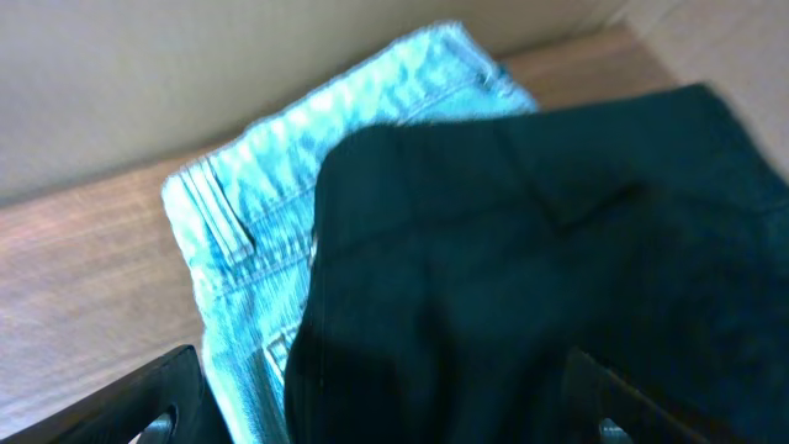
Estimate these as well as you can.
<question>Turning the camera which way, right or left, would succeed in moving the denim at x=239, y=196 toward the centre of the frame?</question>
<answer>Left.</answer>
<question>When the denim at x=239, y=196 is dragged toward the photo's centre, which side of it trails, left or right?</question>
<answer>Left.</answer>
